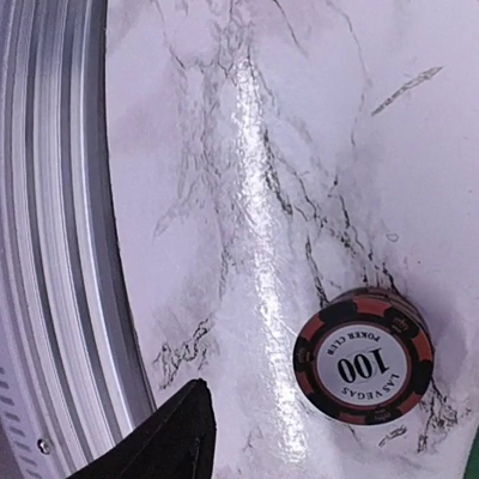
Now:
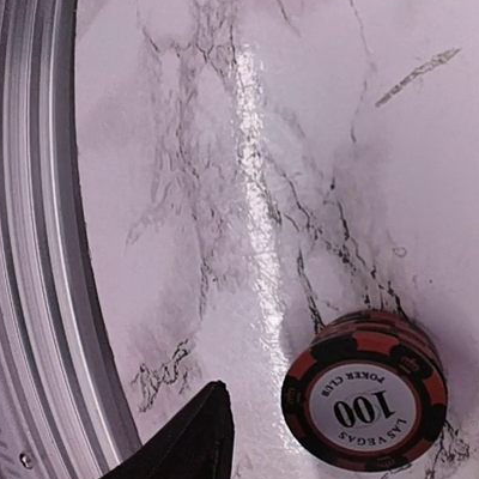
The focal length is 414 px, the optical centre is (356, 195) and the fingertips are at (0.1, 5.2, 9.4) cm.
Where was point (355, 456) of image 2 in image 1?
[355, 410]
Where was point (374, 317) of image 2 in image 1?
[371, 291]
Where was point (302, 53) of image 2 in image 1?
[309, 71]
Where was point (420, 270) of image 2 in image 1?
[410, 252]
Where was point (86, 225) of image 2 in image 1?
[116, 220]
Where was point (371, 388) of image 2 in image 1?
[368, 346]
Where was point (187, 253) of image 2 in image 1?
[209, 241]
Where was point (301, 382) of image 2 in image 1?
[310, 343]
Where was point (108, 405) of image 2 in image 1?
[130, 389]
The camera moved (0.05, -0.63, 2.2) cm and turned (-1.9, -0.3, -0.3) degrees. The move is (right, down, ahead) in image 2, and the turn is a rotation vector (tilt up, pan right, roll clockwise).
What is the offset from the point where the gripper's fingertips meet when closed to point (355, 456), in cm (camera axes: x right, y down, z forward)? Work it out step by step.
Match in image 1: (355, 410)
Lens distortion: too large to triangulate
Depth ~ 8.9 cm
Right of the camera ~ 0.0 cm
Down from the camera ~ 6.5 cm
From the fingertips = (right, down, depth) - fingertips = (0.0, 6.5, 8.9) - (0.1, 5.2, 9.4) = (-0.1, 1.3, -0.5) cm
Between the fingers? yes
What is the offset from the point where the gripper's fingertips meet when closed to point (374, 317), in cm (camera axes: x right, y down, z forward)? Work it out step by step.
Match in image 1: (371, 291)
Lens distortion: small
With the camera's turn undone = (371, 291) rotated by (1.9, 0.3, 0.3) degrees = (373, 277)
Shift in y = 277 - 317 = -40 px
Pixels from centre = 277 - 195 = 82 px
Depth = (focal length * move down - pixels from centre * move ahead) / shift = (414 * (-0.63) - 82 * 2.2) / (-40) = (-260.82 - 180.4) / (-40) = -441.22 / (-40) = 11.0 cm
Right of the camera = (x - centre x) * depth / focal length = (374 - 356) * 11.0 / 414 = 0.5 cm
Down from the camera = (y - centre y) * depth / focal length = (317 - 195) * 11.0 / 414 = 3.2 cm
From the fingertips = (right, down, depth) - fingertips = (0.5, 3.2, 11.0) - (0.1, 5.2, 9.4) = (0.4, -2.0, 1.6) cm
Between the fingers? no
